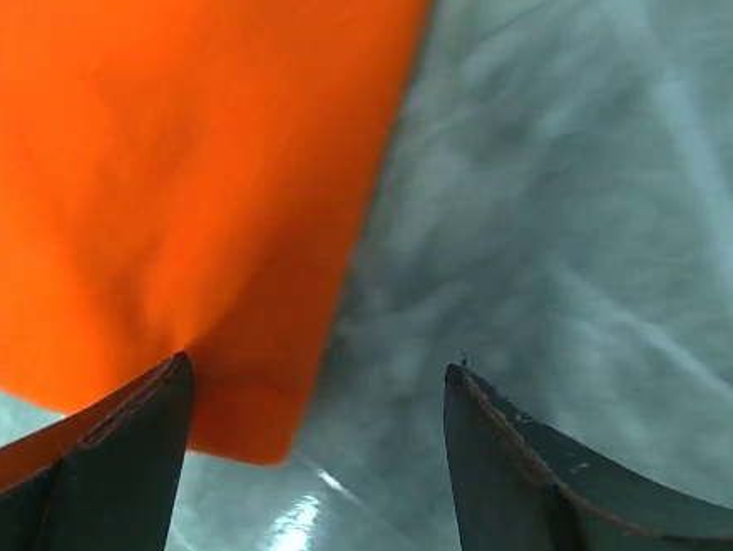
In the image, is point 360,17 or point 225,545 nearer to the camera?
point 360,17

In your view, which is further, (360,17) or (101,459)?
(360,17)

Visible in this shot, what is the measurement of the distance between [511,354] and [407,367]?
25mm

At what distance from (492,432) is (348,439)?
0.213ft

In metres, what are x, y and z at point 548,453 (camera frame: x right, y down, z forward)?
(0.026, 0.025, 0.093)

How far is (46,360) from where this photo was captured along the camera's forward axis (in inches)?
6.26

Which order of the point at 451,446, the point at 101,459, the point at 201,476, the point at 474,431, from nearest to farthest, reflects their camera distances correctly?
the point at 101,459, the point at 474,431, the point at 451,446, the point at 201,476

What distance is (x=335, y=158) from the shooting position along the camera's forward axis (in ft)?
0.489

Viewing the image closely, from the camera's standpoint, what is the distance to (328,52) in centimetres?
14.4

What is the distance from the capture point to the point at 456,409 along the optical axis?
0.136 meters

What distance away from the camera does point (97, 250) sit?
153mm

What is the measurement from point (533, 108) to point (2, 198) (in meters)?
0.125

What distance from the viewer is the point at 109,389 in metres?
0.159

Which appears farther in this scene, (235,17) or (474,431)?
(235,17)

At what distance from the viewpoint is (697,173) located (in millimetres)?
148

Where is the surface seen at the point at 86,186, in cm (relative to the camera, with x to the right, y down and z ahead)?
(-6.5, -2.1, 15.1)

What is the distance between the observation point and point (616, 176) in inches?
5.86

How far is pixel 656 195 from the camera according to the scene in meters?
0.149

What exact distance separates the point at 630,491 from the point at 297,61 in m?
0.109

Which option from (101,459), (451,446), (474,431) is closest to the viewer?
(101,459)

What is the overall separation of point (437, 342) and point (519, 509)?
0.235 feet

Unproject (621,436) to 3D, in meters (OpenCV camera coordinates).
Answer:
(0.061, 0.039, 0.157)

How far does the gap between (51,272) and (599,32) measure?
0.137 m
